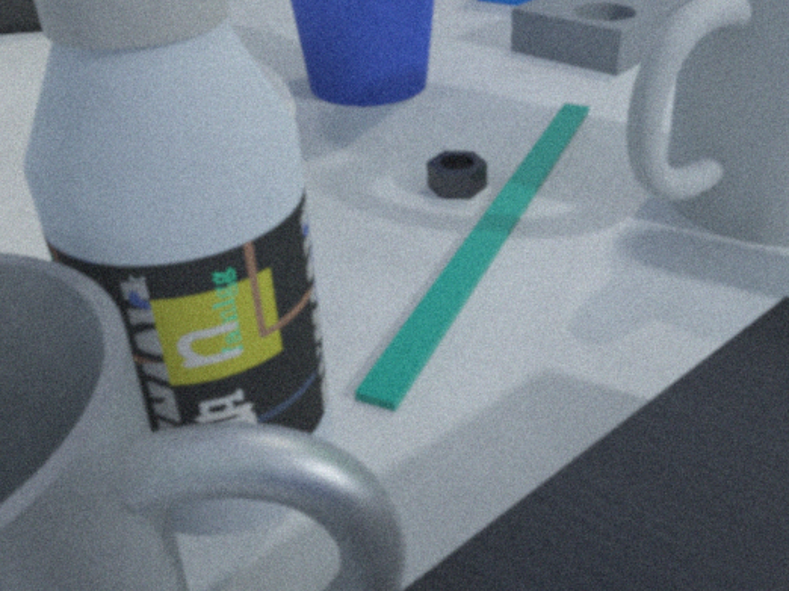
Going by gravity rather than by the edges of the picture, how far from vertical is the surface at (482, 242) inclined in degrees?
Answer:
90°.
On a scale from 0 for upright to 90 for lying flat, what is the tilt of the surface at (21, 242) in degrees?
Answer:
90°.
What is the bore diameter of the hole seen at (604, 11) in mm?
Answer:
31 mm.
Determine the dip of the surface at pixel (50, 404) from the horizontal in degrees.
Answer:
88°.
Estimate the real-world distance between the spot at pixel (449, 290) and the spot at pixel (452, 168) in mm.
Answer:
76 mm.
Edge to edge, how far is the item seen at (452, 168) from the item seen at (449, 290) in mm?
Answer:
7 mm.
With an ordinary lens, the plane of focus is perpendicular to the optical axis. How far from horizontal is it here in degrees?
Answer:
54°.
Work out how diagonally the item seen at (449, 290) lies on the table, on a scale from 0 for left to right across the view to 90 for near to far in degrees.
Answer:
65°.
